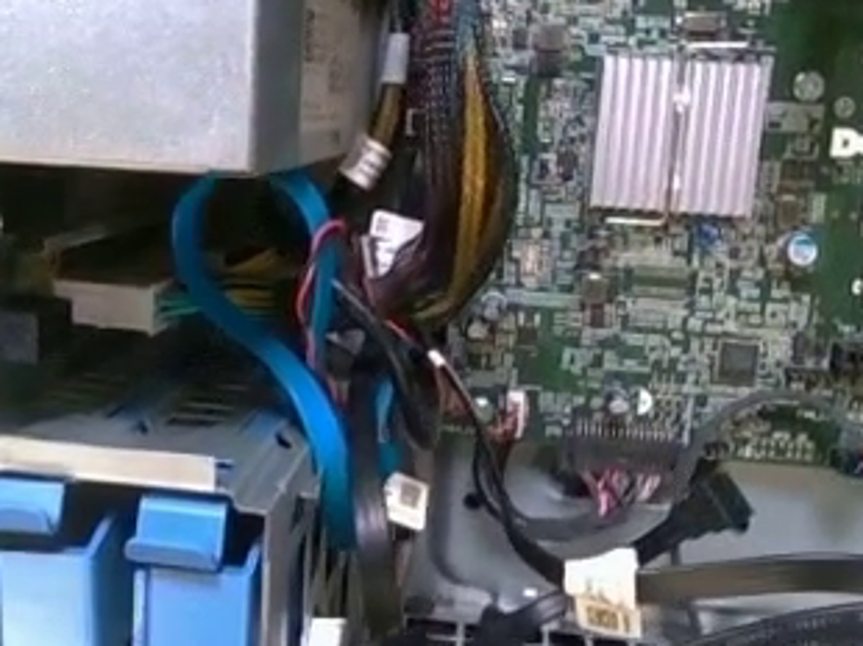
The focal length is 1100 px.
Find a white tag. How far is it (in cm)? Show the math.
Location: (602, 586)
Edges: (599, 557), (606, 634)
Size in pixels = sqrt((606 - 599)^2 + (634 - 557)^2) = 77 px
True size: about 1.5 cm
Distance = focal length * true size / size in pixels = 1100 * 1.5 / 77 = 21.4 cm
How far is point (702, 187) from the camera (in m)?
0.30
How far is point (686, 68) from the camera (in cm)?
29.2
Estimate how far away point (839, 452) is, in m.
0.31
